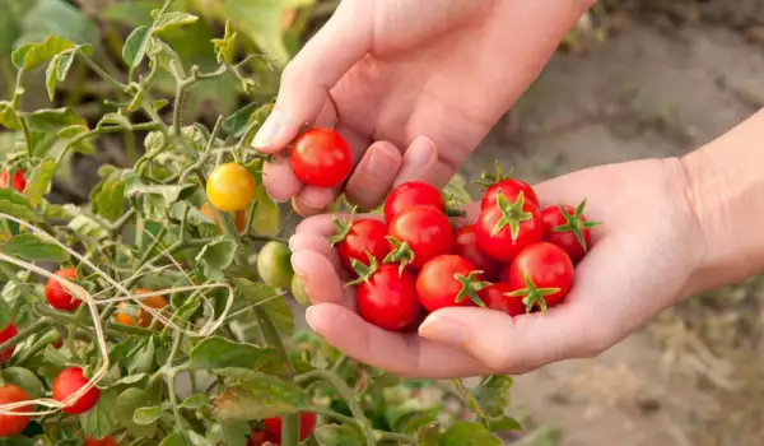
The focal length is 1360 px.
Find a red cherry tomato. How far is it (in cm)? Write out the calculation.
Position in the image: (541, 275)
Edges: (504, 279), (573, 269)
Size in pixels = √((573 - 504)² + (279 - 269)²) = 70 px
True size ≈ 2.9 cm
Distance = focal length × true size / size in pixels = 1360 × 2.9 / 70 = 56.3 cm
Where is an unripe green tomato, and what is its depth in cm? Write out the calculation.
Position in the image: (275, 265)
Edges: (270, 242), (280, 287)
Size in pixels = √((280 - 270)² + (287 - 242)²) = 46 px
True size ≈ 1.9 cm
Distance = focal length × true size / size in pixels = 1360 × 1.9 / 46 = 56.2 cm
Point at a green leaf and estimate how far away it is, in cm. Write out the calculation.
Position in the image: (259, 399)
Edges: (214, 405), (306, 394)
Size in pixels = √((306 - 214)² + (405 - 394)²) = 93 px
True size ≈ 3.6 cm
Distance = focal length × true size / size in pixels = 1360 × 3.6 / 93 = 52.6 cm
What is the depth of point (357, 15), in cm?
65.8
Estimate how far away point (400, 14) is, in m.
0.672
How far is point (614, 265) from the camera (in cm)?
59.7
